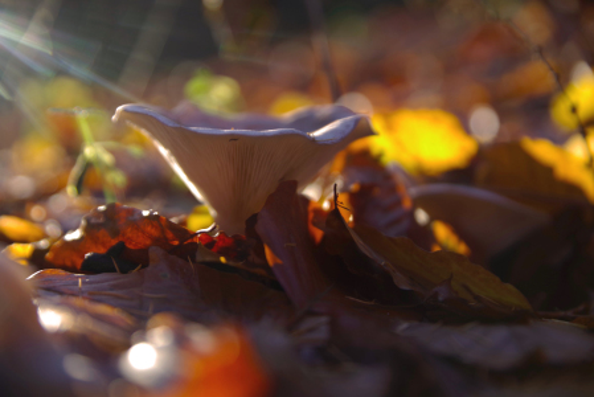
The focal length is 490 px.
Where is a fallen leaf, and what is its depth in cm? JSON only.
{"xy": [168, 289], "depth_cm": 12.6}
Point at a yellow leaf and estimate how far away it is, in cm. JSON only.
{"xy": [435, 269], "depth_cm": 14.1}
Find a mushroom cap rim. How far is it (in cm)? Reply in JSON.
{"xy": [238, 132], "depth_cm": 14.0}
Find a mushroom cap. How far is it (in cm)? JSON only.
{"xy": [244, 152], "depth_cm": 15.7}
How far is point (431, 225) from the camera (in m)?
0.201
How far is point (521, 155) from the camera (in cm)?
21.5
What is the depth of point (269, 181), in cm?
17.0
